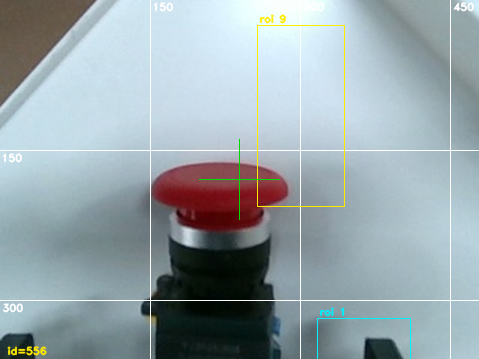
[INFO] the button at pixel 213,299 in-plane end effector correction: 0 centimeters right / 1 centimeter up
